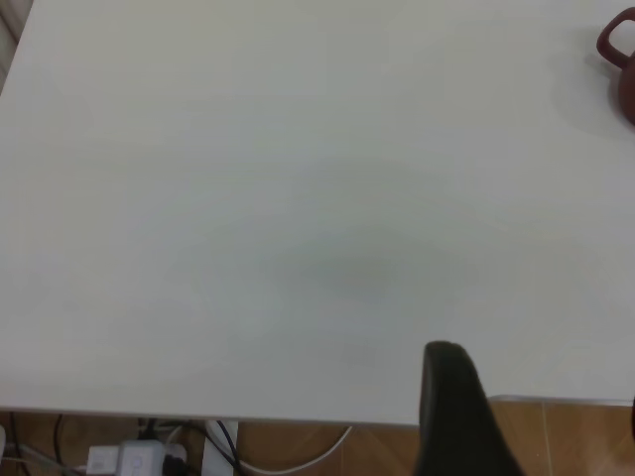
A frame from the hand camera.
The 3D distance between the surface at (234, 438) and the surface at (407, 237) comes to 0.818 meters.
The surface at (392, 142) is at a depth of 0.554 meters.
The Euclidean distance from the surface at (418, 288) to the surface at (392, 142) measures 0.143 meters.
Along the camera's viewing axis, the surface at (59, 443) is 1.201 meters out.
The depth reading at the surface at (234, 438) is 1.192 meters.
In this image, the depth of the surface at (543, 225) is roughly 0.520 meters.
